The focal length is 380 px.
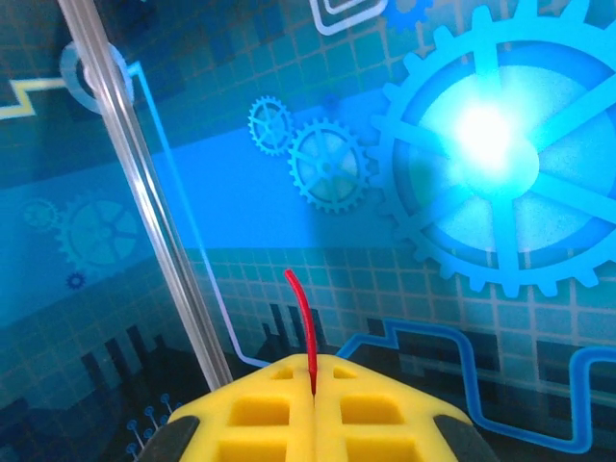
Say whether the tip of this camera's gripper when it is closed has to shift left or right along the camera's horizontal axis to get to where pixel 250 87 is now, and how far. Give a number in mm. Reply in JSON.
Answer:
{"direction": "left", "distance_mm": 83}

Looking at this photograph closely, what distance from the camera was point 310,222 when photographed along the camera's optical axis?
0.548m

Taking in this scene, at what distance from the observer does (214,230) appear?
68.7 centimetres

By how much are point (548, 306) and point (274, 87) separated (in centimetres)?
41.6

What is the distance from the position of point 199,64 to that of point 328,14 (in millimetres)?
229

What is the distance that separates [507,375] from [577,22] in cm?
37.3

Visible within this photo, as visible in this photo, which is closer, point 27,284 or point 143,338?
point 27,284

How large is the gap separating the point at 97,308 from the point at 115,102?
0.368 metres

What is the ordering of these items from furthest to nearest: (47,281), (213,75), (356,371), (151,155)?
(151,155) → (47,281) → (213,75) → (356,371)

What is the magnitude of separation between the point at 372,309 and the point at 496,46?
0.350 m

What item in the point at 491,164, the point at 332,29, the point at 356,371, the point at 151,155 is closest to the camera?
the point at 356,371

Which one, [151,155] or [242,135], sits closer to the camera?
[242,135]

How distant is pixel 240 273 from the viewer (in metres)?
0.687

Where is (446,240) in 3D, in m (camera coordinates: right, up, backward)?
(0.158, -0.006, -0.436)

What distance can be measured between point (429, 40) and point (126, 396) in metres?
0.754

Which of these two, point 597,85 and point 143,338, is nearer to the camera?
point 597,85

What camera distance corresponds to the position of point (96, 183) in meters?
0.667

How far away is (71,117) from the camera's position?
25.07 inches

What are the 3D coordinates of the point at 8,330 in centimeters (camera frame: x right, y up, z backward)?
(-45.6, -14.5, -56.4)

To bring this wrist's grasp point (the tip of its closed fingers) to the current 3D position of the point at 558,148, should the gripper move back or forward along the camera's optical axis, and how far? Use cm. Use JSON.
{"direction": "forward", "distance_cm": 24.9}

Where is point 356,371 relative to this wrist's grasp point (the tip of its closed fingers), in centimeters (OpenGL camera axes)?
(0.9, 0.6, 1.3)

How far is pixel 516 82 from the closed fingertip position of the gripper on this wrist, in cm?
35.9

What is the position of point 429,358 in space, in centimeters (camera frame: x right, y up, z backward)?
(16.3, -16.7, -50.8)

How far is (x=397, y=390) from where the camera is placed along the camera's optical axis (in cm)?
7.2

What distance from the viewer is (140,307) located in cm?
72.6

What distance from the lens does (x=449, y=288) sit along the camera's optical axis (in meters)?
0.455

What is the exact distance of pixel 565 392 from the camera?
0.415 meters
